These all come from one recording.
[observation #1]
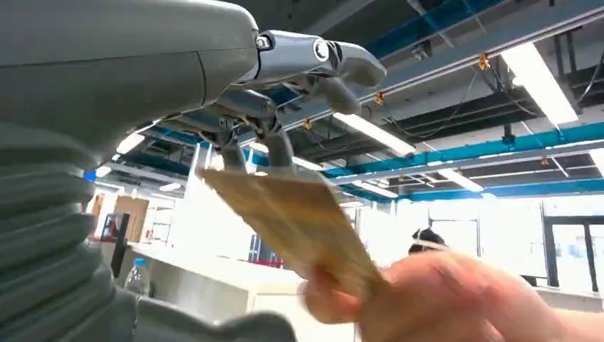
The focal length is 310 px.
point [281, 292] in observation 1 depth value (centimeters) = 40
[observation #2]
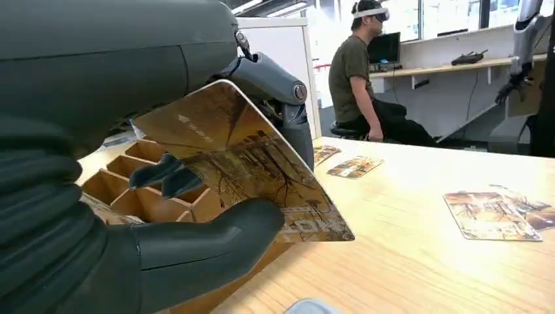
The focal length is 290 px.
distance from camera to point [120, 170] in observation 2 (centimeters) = 32
